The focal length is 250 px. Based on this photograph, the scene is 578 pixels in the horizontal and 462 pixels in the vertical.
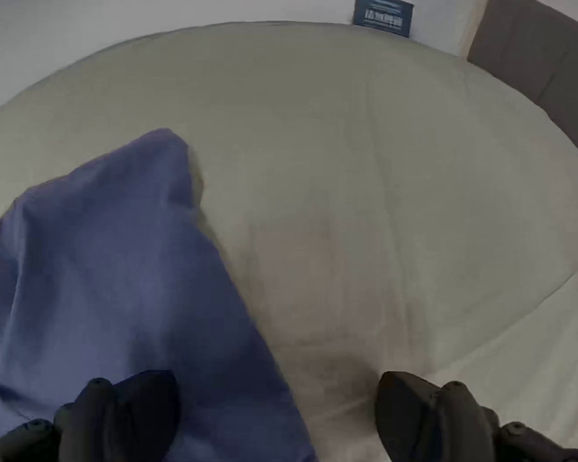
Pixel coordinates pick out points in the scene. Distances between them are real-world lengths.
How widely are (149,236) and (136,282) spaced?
0.027m

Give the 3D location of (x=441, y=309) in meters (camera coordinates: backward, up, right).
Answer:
(-0.110, -0.038, 0.079)

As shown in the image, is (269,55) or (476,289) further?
(269,55)

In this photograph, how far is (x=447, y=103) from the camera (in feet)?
0.803

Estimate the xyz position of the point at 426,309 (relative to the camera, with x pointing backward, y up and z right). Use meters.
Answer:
(-0.110, -0.037, 0.069)

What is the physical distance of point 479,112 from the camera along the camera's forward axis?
0.819ft

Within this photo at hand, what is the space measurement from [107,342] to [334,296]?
0.374 ft

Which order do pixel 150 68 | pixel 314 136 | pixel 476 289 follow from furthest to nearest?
pixel 150 68, pixel 314 136, pixel 476 289

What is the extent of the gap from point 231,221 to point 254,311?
51 mm

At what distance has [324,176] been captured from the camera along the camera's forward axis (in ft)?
0.506

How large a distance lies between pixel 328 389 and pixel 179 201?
4.98 inches

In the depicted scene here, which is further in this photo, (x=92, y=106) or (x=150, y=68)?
(x=150, y=68)

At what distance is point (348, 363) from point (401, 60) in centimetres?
45.1

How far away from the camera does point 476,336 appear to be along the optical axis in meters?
0.101

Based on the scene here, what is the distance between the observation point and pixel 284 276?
0.383ft

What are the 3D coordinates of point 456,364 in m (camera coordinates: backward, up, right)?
(-0.094, -0.063, 0.084)

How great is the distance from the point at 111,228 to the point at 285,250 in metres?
0.104

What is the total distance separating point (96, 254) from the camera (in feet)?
0.379

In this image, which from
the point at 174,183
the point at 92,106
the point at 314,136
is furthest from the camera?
the point at 92,106

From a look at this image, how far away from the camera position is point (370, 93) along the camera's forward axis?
0.763 ft

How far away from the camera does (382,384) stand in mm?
92

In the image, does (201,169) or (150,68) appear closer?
(201,169)

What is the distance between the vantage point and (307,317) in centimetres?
10.7
